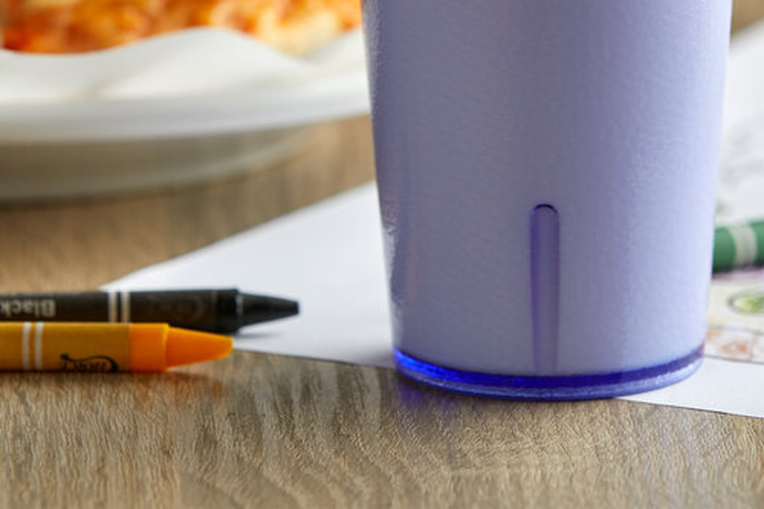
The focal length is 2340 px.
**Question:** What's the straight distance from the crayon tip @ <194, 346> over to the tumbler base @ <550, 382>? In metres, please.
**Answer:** 0.061 metres

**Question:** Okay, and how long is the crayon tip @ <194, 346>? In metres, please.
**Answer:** 0.011 metres

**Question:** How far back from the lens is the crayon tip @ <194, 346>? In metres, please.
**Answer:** 0.399 metres

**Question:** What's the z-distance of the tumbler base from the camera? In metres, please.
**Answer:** 0.389 metres

